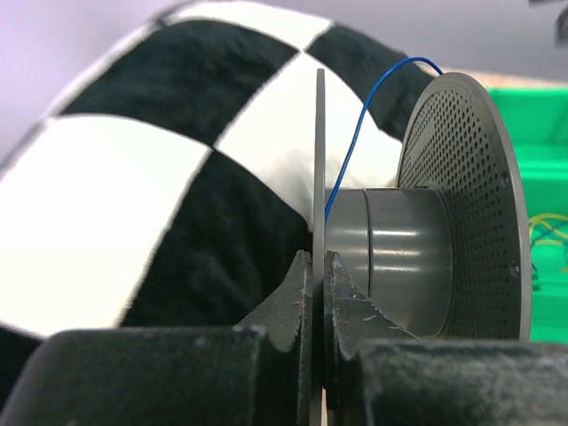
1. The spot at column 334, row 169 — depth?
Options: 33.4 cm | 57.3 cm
33.4 cm
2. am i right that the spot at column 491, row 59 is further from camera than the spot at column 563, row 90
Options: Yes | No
Yes
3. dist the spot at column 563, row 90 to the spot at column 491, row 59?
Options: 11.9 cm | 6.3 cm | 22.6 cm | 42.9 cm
22.6 cm
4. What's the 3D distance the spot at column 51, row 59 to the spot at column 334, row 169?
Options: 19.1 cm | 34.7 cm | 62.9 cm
34.7 cm
